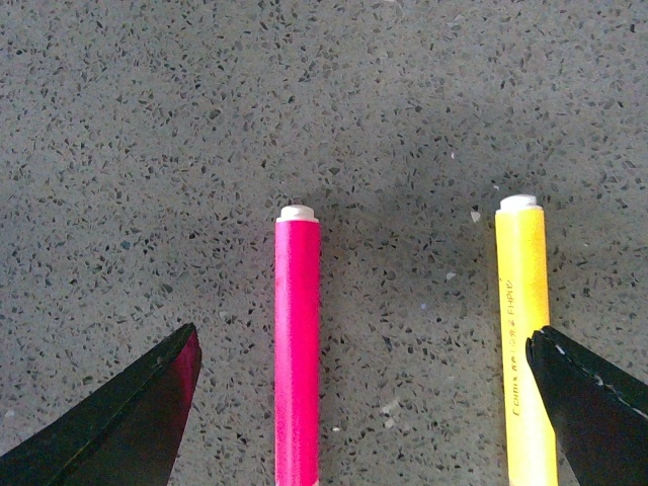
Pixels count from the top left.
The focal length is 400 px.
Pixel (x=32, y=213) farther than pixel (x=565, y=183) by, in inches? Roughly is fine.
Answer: Along the viewing axis, pixel (x=32, y=213) lies beyond pixel (x=565, y=183) by 1 inch.
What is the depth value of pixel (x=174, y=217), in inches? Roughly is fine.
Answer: Seen from the camera, pixel (x=174, y=217) lies at a depth of 6 inches.
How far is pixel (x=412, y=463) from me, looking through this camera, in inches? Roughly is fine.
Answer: The camera is separated from pixel (x=412, y=463) by 5 inches.
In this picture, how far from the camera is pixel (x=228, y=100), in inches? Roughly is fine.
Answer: In camera coordinates, pixel (x=228, y=100) has a depth of 6 inches.
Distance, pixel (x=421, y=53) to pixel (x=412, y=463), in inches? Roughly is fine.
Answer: The real-world distance between pixel (x=421, y=53) and pixel (x=412, y=463) is approximately 6 inches.
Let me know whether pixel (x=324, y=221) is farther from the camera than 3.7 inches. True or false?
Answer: true
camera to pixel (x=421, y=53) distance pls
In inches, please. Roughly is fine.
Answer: Along the camera's viewing axis, pixel (x=421, y=53) is 6 inches out.
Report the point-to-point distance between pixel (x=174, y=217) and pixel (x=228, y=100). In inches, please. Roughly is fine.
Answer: Measured point to point, pixel (x=174, y=217) and pixel (x=228, y=100) are 2 inches apart.
